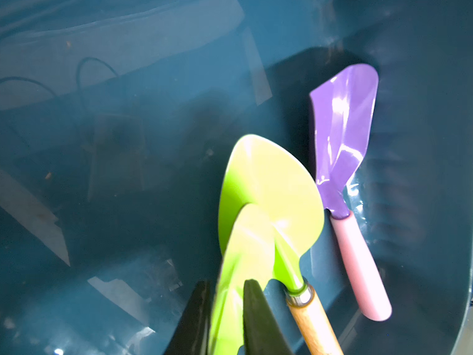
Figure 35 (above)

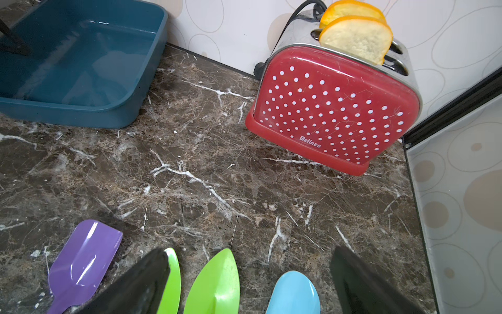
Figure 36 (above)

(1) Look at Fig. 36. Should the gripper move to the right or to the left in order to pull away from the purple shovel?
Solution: right
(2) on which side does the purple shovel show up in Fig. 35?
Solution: right
